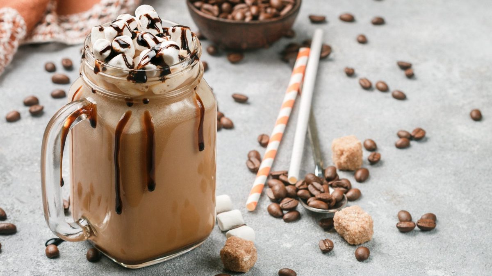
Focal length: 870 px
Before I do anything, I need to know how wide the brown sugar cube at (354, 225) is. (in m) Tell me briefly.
Best guess: 0.021 m.

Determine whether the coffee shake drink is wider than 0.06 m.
yes

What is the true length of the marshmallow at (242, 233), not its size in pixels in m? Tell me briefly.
Approximately 0.017 m.

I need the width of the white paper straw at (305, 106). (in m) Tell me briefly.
0.007 m or so.

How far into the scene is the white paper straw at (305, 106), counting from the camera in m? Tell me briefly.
It's about 0.630 m away.

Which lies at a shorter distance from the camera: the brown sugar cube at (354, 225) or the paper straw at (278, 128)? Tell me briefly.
The brown sugar cube, by the look of it.

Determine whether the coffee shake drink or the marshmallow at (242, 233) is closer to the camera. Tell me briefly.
Going with the coffee shake drink.

